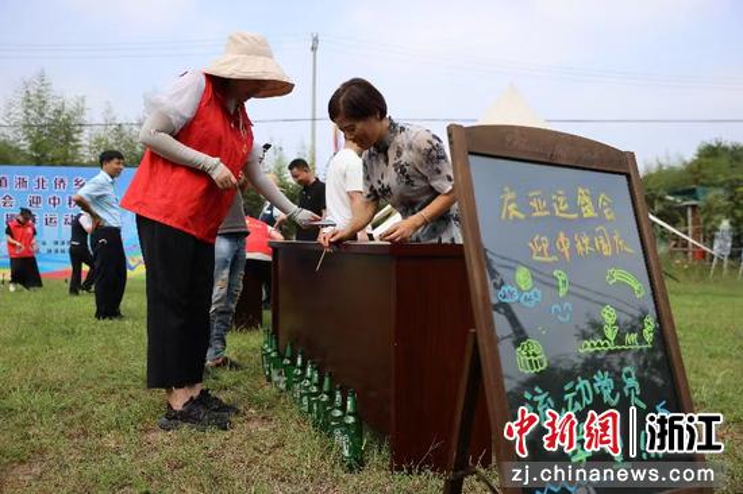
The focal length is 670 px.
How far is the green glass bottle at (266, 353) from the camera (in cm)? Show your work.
Opposite edges: (268, 330), (266, 381)
Real size ≈ 29.8 cm
Apparent size = √((268 − 266)² + (381 − 330)²) = 51 px
Depth = focal length × real size ÷ apparent size = 670 × 29.8 ÷ 51 = 391.5 cm
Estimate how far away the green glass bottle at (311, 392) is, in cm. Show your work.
Opposite edges: (314, 364), (308, 414)
Real size ≈ 22.0 cm
Apparent size = √((314 − 308)² + (414 − 364)²) = 50 px
Depth = focal length × real size ÷ apparent size = 670 × 22.0 ÷ 50 = 294.8 cm
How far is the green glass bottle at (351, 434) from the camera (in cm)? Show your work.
Opposite edges: (352, 389), (351, 469)
Real size ≈ 28.7 cm
Apparent size = √((352 − 351)² + (469 − 389)²) = 80 px
Depth = focal length × real size ÷ apparent size = 670 × 28.7 ÷ 80 = 240.4 cm
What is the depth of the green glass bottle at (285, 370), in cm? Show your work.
Opposite edges: (287, 345), (286, 391)
Real size ≈ 24.9 cm
Apparent size = √((287 − 286)² + (391 − 345)²) = 46 px
Depth = focal length × real size ÷ apparent size = 670 × 24.9 ÷ 46 = 362.7 cm
